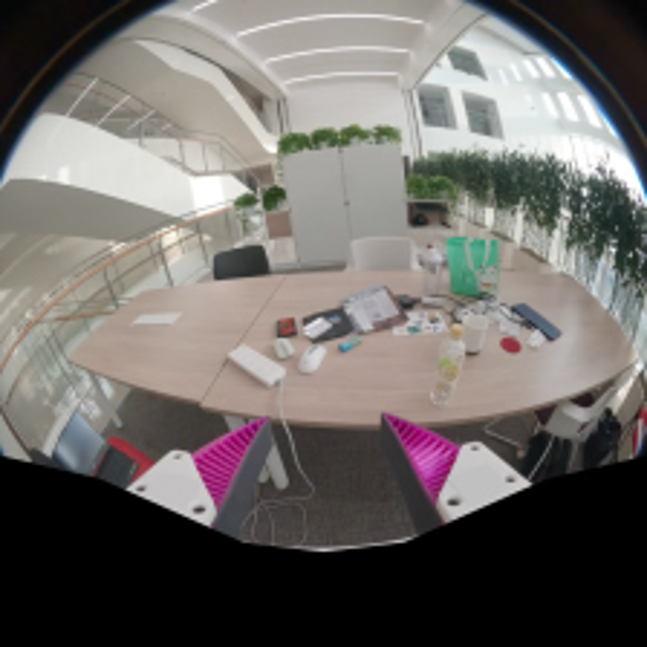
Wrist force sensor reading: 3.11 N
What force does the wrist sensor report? The wrist sensor reports a force of 3.11 N.
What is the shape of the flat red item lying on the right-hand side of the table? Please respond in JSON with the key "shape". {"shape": "round"}
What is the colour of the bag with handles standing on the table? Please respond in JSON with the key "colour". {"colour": "green"}
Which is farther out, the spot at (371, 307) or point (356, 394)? The spot at (371, 307).
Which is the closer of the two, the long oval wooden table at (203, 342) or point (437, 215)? The long oval wooden table at (203, 342).
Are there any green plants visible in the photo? Yes, there are.
